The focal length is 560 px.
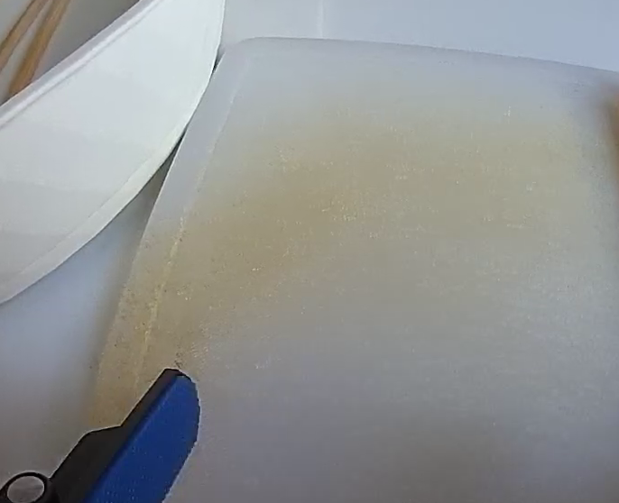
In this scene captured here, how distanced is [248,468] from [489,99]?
160 millimetres

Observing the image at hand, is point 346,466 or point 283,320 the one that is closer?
point 346,466

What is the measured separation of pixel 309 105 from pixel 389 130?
33 mm

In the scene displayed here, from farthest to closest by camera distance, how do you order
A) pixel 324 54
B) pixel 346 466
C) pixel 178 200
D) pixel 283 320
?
1. pixel 324 54
2. pixel 178 200
3. pixel 283 320
4. pixel 346 466

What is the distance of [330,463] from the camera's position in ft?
0.441

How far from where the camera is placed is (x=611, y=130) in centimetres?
19.0

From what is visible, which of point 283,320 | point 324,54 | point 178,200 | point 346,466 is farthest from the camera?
point 324,54

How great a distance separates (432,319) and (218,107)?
0.117 m

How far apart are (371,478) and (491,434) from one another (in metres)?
0.033

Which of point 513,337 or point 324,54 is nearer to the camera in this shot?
point 513,337

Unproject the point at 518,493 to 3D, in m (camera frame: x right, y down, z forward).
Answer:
(0.050, 0.063, 0.124)

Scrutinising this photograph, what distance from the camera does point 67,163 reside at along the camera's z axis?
14.6cm

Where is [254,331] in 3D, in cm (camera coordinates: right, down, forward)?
(-1.6, 2.3, 15.7)

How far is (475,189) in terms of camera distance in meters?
0.178

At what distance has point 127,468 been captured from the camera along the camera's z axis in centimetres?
8.6

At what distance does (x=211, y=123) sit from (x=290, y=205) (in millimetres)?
52

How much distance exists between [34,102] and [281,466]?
0.109 metres

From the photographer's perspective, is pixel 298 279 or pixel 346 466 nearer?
pixel 346 466

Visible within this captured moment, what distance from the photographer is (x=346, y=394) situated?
144 mm

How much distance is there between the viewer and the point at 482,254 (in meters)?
0.164

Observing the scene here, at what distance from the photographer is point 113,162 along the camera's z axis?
0.165 metres

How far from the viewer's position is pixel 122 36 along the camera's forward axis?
134 mm

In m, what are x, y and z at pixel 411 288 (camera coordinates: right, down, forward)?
(0.030, 0.011, 0.160)
